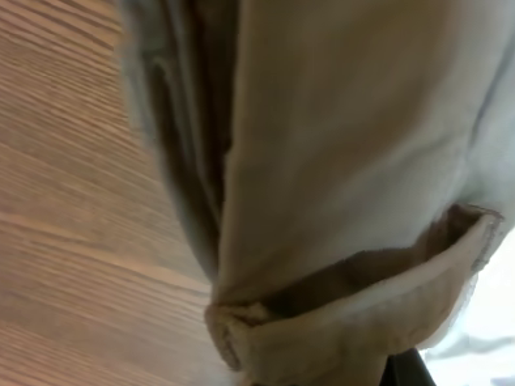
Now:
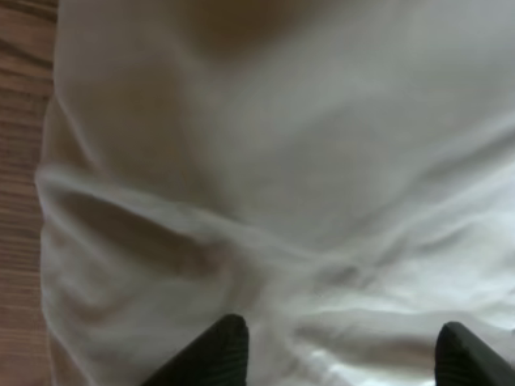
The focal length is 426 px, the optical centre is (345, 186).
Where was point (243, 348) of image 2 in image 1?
on the gripper
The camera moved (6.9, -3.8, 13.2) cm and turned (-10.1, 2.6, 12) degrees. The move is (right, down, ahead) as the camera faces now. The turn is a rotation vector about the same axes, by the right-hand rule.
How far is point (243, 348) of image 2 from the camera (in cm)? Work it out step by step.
Same point in image 1: it moves with the camera, so can't triangulate
Depth by eye ~ 9.2 cm
